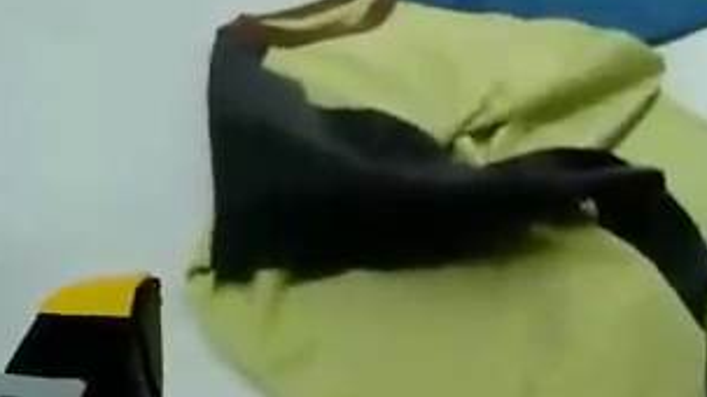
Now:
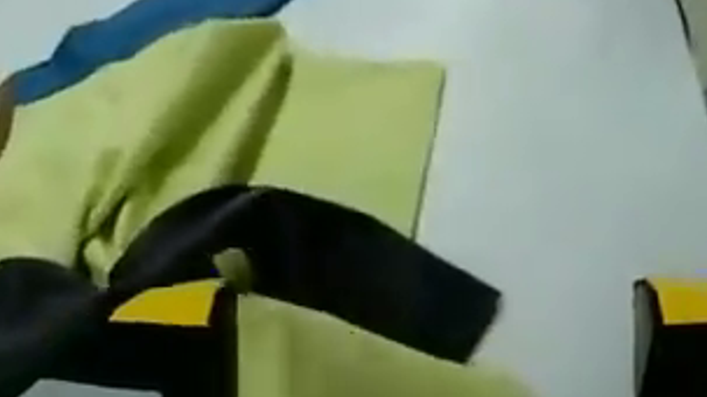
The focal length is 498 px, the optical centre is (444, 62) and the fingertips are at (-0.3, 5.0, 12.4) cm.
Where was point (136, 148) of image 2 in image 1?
[530, 93]
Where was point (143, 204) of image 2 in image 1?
[519, 134]
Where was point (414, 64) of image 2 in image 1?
out of view
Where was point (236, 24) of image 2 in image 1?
[635, 45]
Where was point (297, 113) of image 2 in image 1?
[649, 129]
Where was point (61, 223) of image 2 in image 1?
[443, 109]
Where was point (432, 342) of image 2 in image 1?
[693, 313]
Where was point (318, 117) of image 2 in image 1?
[664, 140]
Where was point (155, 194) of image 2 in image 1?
[529, 132]
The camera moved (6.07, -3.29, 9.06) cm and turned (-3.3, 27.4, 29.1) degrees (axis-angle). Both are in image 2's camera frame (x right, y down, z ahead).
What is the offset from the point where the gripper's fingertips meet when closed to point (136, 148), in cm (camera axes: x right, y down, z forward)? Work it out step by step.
Same point in image 1: (530, 93)
Lens distortion: too large to triangulate
Depth ≈ 20.7 cm
Right of the camera ≈ -15.1 cm
Down from the camera ≈ 4.2 cm
Offset = (right, down, depth) - fingertips = (-15.1, 4.2, 20.7) - (-0.3, 5.0, 12.4) = (-14.8, -0.8, 8.3) cm
Would the fingertips close on that exact spot? no
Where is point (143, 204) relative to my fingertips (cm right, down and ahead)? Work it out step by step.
Same point in image 1: (519, 134)
Lens distortion: too large to triangulate
Depth ≈ 19.4 cm
Right of the camera ≈ -14.0 cm
Down from the camera ≈ 6.6 cm
Offset = (right, down, depth) - fingertips = (-14.0, 6.6, 19.4) - (-0.3, 5.0, 12.4) = (-13.7, 1.6, 7.0) cm
Would the fingertips close on that exact spot? no
